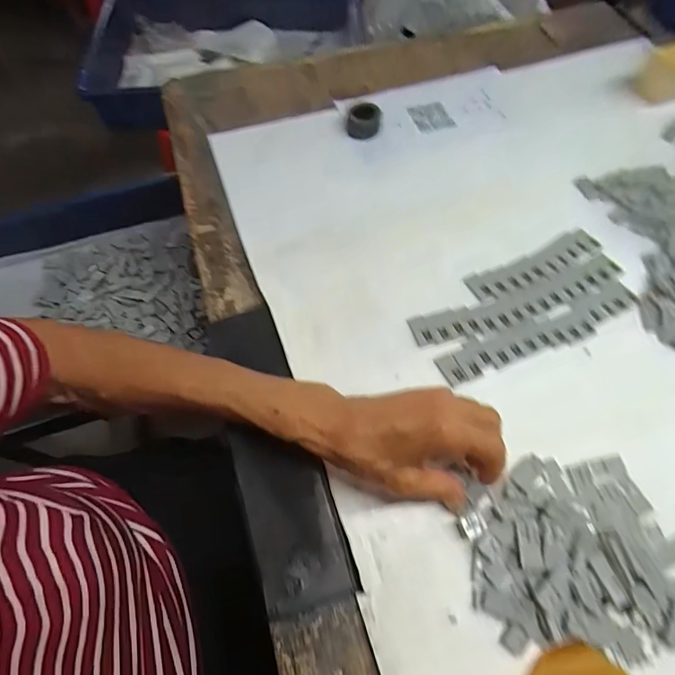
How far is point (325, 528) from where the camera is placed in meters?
0.28

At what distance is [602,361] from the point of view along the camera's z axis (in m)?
0.35

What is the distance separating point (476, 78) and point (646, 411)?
42.0 centimetres

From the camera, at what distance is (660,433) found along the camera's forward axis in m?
0.32

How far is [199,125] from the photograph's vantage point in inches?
19.69

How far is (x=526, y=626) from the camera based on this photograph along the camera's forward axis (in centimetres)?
25.7

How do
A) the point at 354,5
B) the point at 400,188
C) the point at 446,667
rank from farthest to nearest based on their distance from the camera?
1. the point at 354,5
2. the point at 400,188
3. the point at 446,667

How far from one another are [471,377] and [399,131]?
29.3 centimetres

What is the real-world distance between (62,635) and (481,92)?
1.991 ft

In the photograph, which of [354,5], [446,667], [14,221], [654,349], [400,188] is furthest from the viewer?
[354,5]

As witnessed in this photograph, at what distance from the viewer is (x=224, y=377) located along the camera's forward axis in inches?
11.20

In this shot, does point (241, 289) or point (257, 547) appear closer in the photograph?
point (257, 547)

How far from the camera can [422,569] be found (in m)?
0.28

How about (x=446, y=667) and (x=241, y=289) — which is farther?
(x=241, y=289)

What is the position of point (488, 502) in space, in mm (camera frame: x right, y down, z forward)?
(103, 112, 293)

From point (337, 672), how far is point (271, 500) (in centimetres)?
10.6

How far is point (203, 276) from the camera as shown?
15.36 inches

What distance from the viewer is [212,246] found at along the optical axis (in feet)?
1.32

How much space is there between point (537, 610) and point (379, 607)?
0.312 ft

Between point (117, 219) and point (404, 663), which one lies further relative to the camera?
point (117, 219)

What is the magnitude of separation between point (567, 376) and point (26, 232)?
68.6 centimetres

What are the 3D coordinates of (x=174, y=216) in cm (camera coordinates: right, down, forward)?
(-23.9, -17.7, 63.1)

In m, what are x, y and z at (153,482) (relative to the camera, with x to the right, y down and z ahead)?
(-0.178, 0.140, 0.416)
